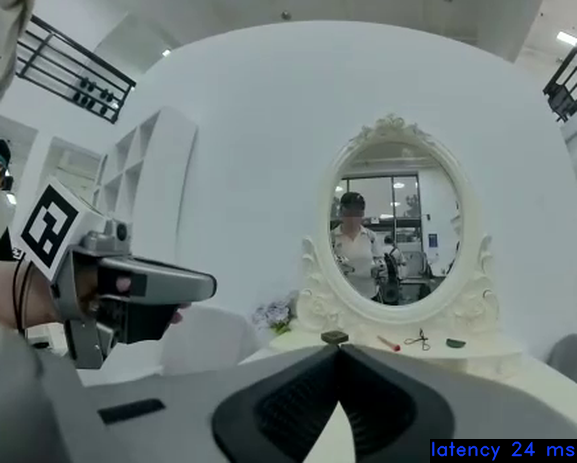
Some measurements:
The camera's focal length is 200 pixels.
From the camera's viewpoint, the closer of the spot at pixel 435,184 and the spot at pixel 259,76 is the spot at pixel 435,184.
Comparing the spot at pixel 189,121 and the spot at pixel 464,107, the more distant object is the spot at pixel 189,121.
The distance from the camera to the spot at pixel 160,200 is 990 mm.
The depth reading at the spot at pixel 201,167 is 1085 mm.
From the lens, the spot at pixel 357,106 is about 700 mm away.
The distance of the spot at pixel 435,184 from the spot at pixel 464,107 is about 352 mm.
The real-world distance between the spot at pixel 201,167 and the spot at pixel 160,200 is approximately 273 mm.
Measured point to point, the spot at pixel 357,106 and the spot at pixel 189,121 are 982 mm apart.
